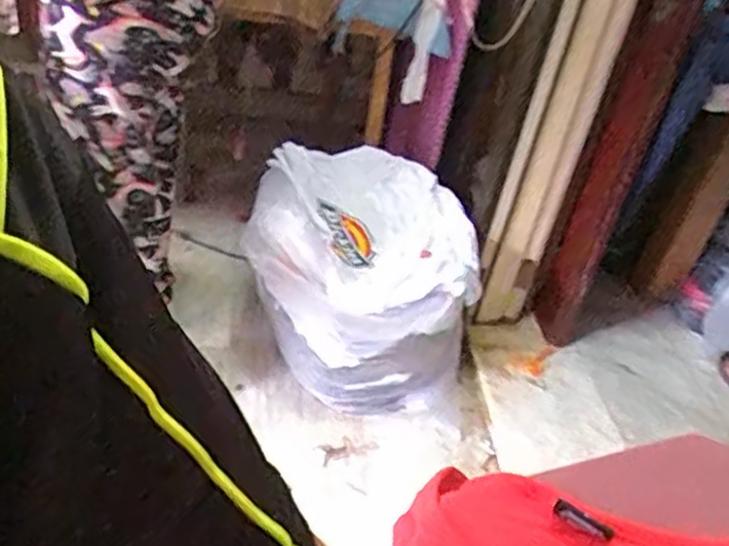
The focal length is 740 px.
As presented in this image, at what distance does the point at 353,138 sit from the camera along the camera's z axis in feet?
6.815

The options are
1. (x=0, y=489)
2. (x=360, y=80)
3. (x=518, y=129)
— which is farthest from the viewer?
(x=360, y=80)

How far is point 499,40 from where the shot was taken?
1.508 meters

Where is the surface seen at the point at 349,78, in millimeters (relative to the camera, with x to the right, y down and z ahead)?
(-41, -531, 2028)

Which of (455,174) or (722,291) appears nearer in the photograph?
(455,174)

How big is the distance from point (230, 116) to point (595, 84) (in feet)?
4.649

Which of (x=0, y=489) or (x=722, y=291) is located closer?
(x=0, y=489)

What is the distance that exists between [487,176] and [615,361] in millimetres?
602

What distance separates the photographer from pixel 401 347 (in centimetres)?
156.6

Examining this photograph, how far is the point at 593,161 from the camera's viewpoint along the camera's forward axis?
4.938 ft

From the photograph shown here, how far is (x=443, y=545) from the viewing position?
0.493m

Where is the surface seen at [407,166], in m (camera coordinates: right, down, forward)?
(0.101, -0.253, 1.768)

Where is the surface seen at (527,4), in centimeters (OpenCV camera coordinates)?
(31.1, -51.4, 142.2)

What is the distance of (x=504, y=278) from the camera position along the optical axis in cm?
184.8

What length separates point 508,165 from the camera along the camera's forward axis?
169.7 cm

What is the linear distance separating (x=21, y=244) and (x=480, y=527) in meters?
0.409

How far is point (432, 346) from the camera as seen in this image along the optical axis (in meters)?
1.615

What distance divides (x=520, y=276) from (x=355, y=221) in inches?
18.07

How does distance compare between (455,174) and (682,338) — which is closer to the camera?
(455,174)

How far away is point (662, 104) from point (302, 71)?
124.4 centimetres

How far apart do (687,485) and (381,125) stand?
1.538m

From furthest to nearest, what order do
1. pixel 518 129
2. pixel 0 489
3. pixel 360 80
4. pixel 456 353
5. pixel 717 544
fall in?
pixel 360 80, pixel 456 353, pixel 518 129, pixel 717 544, pixel 0 489

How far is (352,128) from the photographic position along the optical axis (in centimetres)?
206.7
